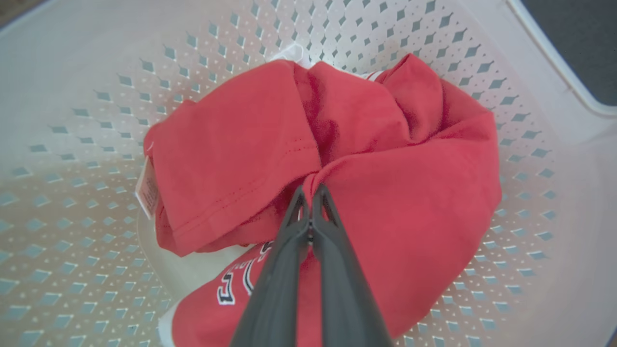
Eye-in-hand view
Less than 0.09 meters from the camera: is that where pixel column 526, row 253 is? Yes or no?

No

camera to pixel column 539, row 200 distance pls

13.4 centimeters

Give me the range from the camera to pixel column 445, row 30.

14.3 centimeters

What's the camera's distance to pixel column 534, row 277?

11.7 centimeters

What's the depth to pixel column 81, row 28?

8.7 centimeters

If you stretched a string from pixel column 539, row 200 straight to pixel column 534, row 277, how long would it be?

4.7 centimeters

